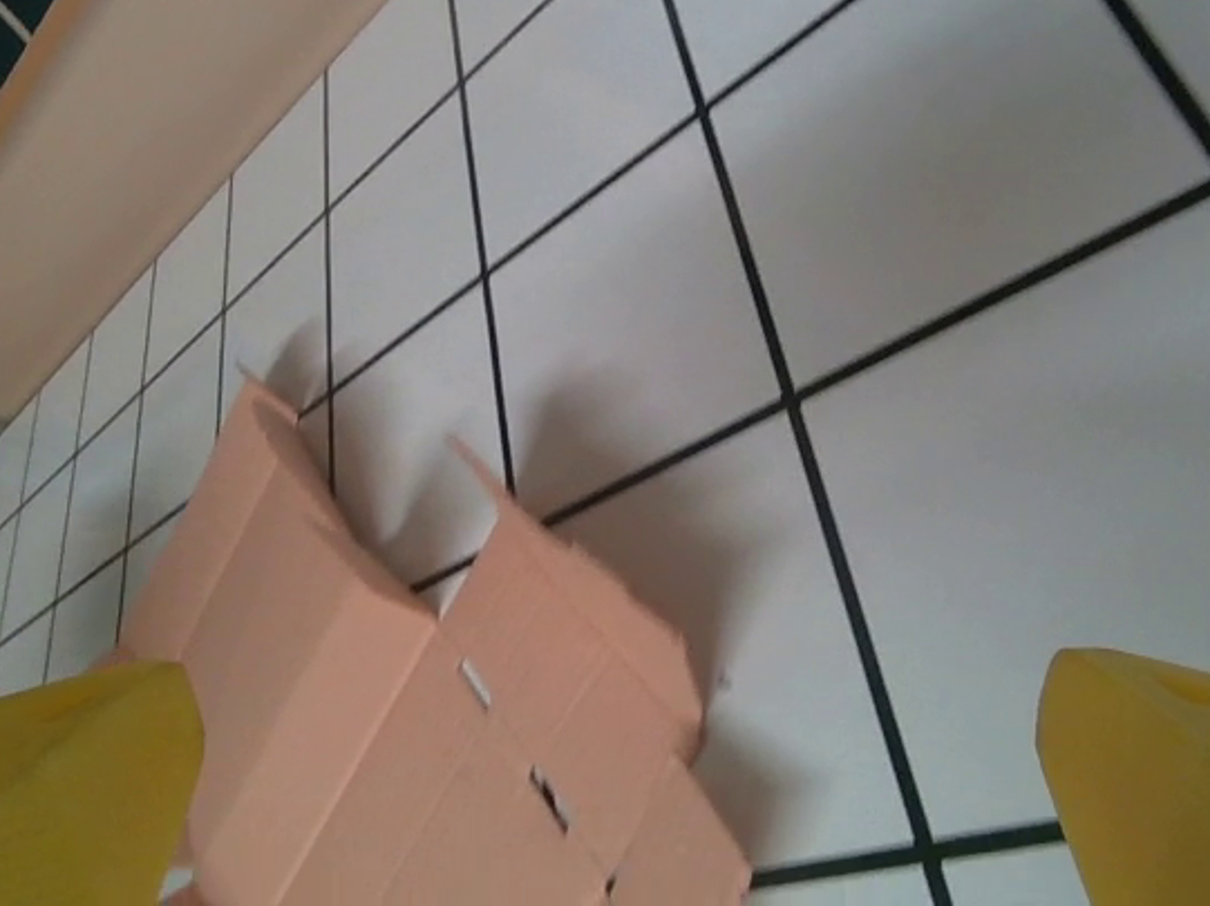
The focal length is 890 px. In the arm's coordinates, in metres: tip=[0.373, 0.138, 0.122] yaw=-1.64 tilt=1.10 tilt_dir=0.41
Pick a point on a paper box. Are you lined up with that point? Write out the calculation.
Paper box: pixel (495, 750)
Where the gripper would land if lowered straight down: (1006, 737)
Gap right in the image: about -0.144 m
Gap up in the image: about 0.004 m
Image right, in the arm's axes = (cos(yaw), sin(yaw)) = (cos(-1.64), sin(-1.64)) = (-0.069, -0.998)
Image up, in the arm's axes = (-sin(yaw), cos(yaw)) = (0.998, -0.069)
Move = gap right * image right + gap up * image up = -0.144 * (-0.069, -0.998) + 0.004 * (0.998, -0.069) = (0.014, 0.143) m
Goal = tip + move = (0.373, 0.138) + (0.014, 0.143) = (0.387, 0.281) m
Length of the move = sqrt(0.014^2 + 0.143^2) = 0.144 m
Lined up (within 0.02 m)? 0.144 >= 0.02, so no
